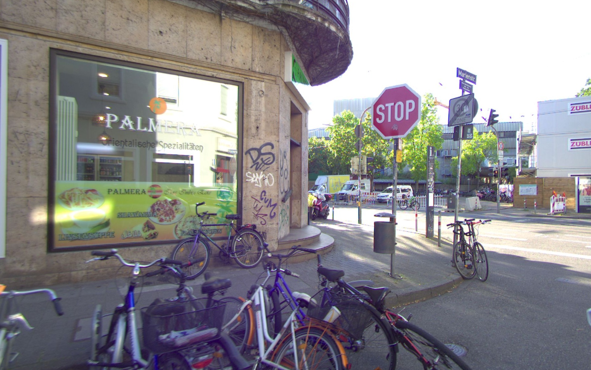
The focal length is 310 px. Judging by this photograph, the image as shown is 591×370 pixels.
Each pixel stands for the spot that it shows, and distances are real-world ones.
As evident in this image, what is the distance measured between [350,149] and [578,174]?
21.2 metres

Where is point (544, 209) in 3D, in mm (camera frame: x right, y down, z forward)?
(16486, 1579, 20683)

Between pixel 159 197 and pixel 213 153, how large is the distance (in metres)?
5.25

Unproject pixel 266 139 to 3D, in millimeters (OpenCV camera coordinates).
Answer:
(-554, -843, 6039)

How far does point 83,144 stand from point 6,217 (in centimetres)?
434

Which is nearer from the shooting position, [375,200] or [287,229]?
[287,229]

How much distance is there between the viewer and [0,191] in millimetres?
4164

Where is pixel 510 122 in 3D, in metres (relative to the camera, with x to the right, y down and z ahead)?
(47.28, -13.24, 68.70)

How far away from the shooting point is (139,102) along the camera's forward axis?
23.0 feet

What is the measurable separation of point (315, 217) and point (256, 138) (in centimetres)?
956

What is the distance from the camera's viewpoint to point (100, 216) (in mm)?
4780

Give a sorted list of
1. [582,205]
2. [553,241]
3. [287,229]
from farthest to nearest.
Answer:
[582,205] > [553,241] > [287,229]

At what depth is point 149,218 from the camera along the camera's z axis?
201 inches

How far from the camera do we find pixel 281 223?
6559 millimetres

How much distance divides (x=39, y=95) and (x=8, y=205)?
1.48 meters

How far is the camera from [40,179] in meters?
4.37

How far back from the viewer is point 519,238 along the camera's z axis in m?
10.1

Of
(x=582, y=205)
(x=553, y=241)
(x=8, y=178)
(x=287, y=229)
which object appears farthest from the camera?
(x=582, y=205)

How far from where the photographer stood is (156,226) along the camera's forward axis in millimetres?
5172

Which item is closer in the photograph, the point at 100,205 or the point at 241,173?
the point at 100,205

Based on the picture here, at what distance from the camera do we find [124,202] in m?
4.91

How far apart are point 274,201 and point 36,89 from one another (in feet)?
12.9

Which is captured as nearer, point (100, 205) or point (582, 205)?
point (100, 205)
